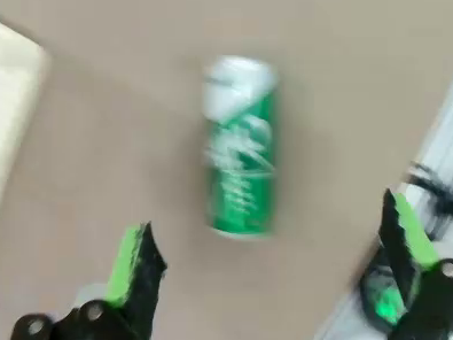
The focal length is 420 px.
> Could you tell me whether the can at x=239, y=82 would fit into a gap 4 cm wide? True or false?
false
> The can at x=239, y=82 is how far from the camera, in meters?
0.31 m
